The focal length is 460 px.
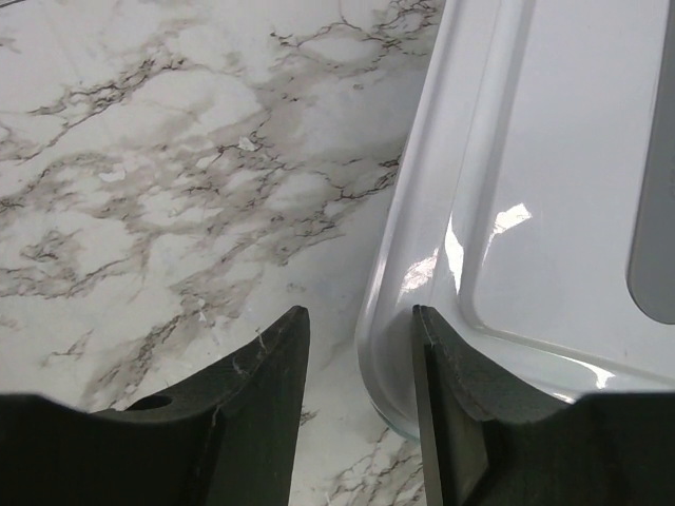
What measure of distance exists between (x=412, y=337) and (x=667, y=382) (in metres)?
0.10

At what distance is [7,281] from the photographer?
0.974 ft

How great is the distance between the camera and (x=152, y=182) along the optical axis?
0.31 meters

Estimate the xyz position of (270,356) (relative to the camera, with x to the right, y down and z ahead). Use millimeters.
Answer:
(-14, 22, 99)

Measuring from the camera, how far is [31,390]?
0.29 meters

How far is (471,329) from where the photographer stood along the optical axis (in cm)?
15.6

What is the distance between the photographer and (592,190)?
0.16 meters

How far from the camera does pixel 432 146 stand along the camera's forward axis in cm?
16.0

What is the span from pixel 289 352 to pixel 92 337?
0.23 m

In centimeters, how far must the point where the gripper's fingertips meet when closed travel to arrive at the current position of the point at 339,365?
16.6

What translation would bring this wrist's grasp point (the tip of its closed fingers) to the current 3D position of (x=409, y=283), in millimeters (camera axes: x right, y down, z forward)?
(16, -10, 3)

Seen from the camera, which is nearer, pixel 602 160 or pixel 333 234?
pixel 602 160

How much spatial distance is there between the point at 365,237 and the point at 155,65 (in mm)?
183

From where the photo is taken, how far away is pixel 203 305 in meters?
0.30

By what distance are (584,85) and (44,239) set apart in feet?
1.03

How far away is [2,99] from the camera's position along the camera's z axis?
1.020 ft

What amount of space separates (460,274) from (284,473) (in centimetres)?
8.6

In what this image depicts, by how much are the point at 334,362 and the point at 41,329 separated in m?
0.18

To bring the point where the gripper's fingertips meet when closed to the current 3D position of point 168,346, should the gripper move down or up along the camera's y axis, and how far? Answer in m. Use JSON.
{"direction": "down", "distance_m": 0.038}

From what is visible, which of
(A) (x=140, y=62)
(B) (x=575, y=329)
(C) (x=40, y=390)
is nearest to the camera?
(B) (x=575, y=329)

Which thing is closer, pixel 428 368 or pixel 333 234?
pixel 428 368

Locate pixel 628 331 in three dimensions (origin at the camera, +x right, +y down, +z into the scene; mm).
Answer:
(106, 29, 156)

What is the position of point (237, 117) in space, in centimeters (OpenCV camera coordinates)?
(-6.7, -9.3, 32.1)

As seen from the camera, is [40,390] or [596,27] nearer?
[596,27]

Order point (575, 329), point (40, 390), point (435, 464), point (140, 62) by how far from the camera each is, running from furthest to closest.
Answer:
point (140, 62), point (40, 390), point (575, 329), point (435, 464)

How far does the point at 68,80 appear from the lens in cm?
31.6

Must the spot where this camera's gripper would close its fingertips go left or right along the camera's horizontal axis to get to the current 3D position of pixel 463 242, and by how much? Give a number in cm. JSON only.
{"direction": "right", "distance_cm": 3.6}
